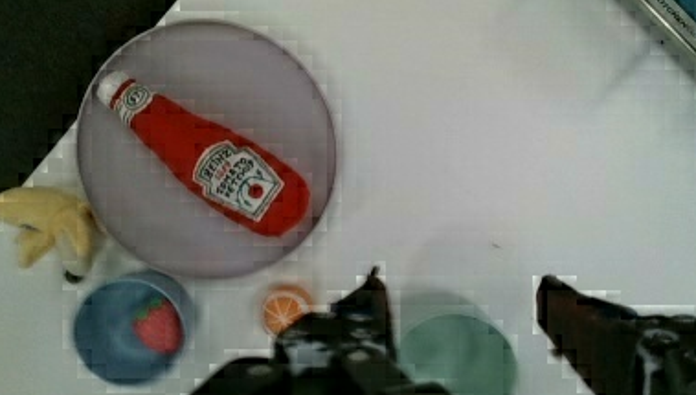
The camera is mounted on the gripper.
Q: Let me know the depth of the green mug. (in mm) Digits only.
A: 546
